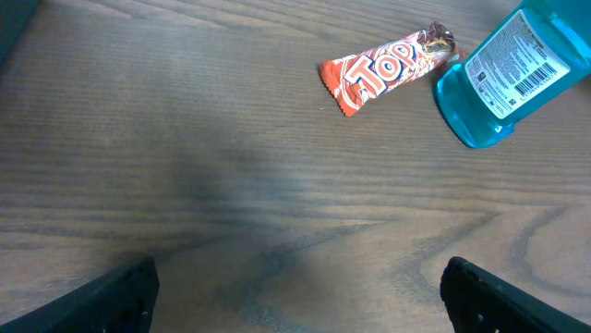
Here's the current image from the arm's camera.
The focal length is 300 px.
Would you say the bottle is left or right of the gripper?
right
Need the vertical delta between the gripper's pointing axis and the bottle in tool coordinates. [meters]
up by 0.048 m
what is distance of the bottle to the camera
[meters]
0.207 m
